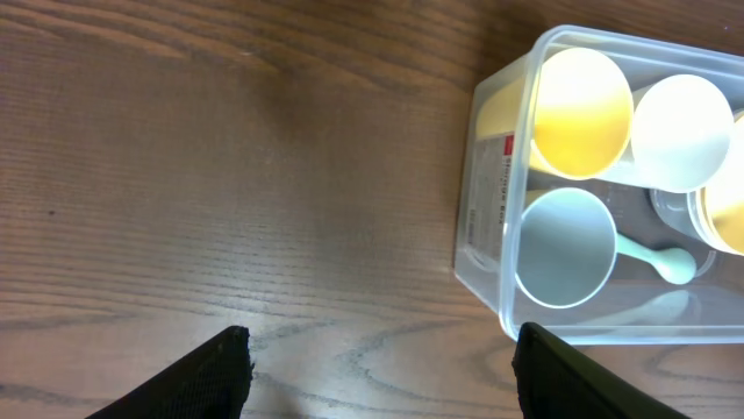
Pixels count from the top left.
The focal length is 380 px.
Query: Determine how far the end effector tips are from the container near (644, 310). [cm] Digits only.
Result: 32.2
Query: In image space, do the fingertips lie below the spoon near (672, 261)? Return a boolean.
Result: True
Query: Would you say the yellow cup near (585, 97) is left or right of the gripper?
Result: right
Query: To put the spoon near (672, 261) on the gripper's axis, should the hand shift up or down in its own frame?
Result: down
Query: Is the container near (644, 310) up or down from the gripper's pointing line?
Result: down
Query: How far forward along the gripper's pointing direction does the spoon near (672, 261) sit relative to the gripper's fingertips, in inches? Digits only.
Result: 9.1
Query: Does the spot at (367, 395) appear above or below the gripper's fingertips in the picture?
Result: Below
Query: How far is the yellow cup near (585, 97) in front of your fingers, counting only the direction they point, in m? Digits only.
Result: 0.182
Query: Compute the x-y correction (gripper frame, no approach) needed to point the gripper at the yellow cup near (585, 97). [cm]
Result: right 13.4, then up 3.4
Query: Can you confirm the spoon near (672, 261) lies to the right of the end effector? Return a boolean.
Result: True
